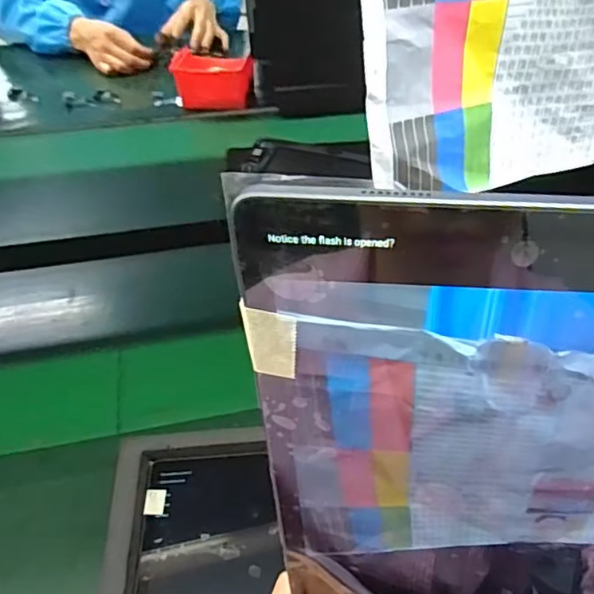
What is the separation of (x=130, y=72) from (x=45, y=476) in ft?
2.935

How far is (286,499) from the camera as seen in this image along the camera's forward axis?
0.734 ft

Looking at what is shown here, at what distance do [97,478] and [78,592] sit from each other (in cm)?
10.3

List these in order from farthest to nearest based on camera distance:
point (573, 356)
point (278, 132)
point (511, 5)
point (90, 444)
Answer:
1. point (278, 132)
2. point (90, 444)
3. point (511, 5)
4. point (573, 356)

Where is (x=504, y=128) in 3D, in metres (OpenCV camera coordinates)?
(0.156, -0.120, 0.422)

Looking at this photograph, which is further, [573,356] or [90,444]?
[90,444]

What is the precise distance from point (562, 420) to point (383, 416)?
0.063m

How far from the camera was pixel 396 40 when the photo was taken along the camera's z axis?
0.367 meters

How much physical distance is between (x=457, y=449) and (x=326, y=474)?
0.175 ft

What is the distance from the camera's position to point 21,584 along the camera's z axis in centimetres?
47.6

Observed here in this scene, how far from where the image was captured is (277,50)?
3.605 ft

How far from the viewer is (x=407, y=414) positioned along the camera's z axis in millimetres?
190

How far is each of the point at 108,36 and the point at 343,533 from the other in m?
1.180

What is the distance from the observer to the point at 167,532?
0.489 meters

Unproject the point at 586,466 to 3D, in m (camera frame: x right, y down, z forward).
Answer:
(0.108, 0.063, 0.185)

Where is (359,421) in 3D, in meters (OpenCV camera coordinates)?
(0.023, 0.046, 0.195)

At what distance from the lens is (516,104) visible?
0.412 meters

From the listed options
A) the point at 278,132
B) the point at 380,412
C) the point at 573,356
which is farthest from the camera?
the point at 278,132

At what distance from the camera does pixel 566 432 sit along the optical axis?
179 mm

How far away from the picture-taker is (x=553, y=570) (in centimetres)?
30.6

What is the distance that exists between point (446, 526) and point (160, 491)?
1.201 feet

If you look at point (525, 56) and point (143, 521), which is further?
point (143, 521)

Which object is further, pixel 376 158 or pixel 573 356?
pixel 376 158
